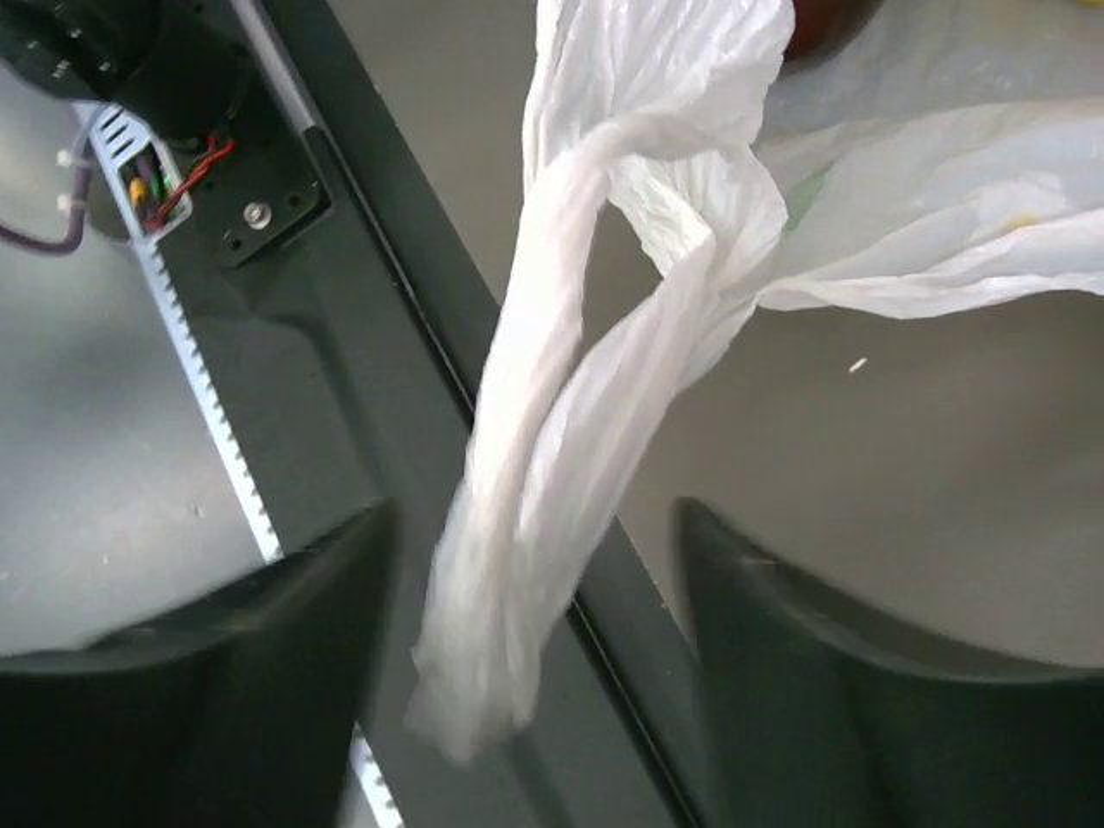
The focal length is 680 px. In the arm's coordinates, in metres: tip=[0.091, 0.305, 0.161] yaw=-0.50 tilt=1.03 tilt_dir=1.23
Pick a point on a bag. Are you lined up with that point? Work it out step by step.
Bag: pixel (894, 168)
Going straight down, the gripper lands at: (631, 513)
Offset right in the image ≈ 0.111 m
Offset up in the image ≈ 0.137 m
Image right, in the arm's axes = (cos(yaw), sin(yaw)) = (cos(-0.50), sin(-0.50)) = (0.878, -0.479)
Image up, in the arm's axes = (-sin(yaw), cos(yaw)) = (0.479, 0.878)
Move = offset right * image right + offset up * image up = 0.111 * (0.878, -0.479) + 0.137 * (0.479, 0.878) = (0.163, 0.067) m
Target = tip + move = (0.091, 0.305) + (0.163, 0.067) = (0.254, 0.372) m
Distance to move = sqrt(0.163^2 + 0.067^2) = 0.176 m
Lined up (within 0.02 m)? 0.176 >= 0.02, so no
